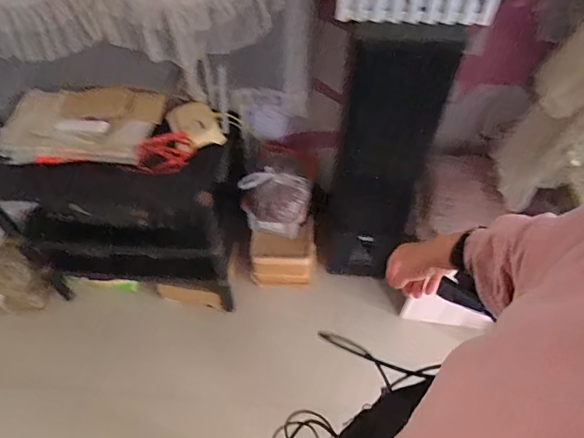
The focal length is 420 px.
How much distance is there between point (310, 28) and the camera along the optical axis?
3.638 ft

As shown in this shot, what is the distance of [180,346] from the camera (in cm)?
144.6

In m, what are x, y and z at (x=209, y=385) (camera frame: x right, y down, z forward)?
(-0.265, 0.534, 1.325)

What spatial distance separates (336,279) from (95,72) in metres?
1.034

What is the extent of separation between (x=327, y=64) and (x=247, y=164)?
0.421m

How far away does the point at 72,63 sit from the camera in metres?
1.181

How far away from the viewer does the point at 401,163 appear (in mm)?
1491

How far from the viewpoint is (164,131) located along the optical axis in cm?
115.2

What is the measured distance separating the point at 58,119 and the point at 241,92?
514mm

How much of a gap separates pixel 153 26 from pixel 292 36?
0.357 meters

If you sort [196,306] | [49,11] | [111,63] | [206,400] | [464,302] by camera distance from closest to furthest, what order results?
[464,302] < [49,11] < [111,63] < [206,400] < [196,306]

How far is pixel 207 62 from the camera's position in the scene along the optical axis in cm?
115.9

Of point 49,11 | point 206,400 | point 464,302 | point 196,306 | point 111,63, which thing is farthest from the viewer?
point 196,306

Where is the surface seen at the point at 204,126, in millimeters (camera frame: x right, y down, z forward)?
(-244, -254, 1166)

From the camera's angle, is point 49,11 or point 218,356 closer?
point 49,11

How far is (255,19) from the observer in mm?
1062

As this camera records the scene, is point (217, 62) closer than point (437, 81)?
Yes

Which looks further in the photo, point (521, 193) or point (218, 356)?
point (218, 356)

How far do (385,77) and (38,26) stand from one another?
98.5 cm

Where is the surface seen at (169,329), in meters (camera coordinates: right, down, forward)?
(-0.447, 0.402, 1.507)

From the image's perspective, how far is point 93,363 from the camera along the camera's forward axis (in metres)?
1.429

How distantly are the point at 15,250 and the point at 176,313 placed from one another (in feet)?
1.837

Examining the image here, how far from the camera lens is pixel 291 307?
1.503 meters
